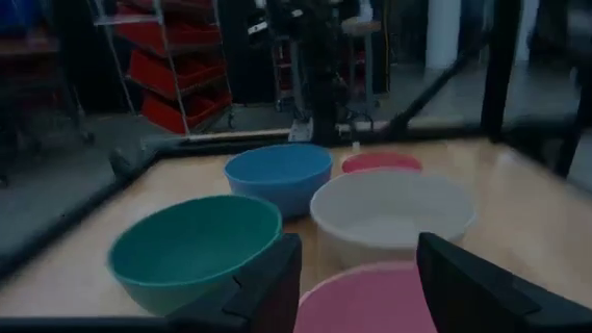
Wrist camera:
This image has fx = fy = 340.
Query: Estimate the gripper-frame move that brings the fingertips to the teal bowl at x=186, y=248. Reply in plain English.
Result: The fingertips will meet the teal bowl at x=186, y=248 after a gripper-frame move of 16.9 cm left, 12.6 cm down and 22.2 cm forward.
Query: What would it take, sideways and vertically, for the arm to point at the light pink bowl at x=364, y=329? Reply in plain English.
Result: 1.3 cm right and 12.8 cm down should do it.
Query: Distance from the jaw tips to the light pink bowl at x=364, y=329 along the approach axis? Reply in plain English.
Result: 10.5 cm along the approach axis.
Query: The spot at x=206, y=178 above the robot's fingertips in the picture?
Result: Yes.
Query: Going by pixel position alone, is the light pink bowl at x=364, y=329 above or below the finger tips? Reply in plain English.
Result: The light pink bowl at x=364, y=329 appears below the finger tips in the camera image.
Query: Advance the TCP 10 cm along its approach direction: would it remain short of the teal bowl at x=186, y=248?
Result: yes
